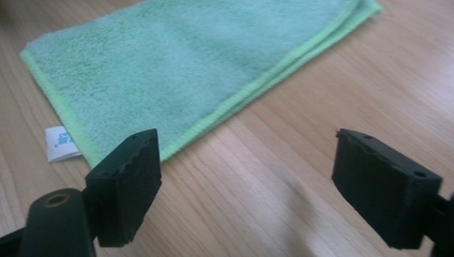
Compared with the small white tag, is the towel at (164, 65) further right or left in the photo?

right

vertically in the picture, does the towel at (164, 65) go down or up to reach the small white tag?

down

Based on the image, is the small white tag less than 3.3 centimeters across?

Yes

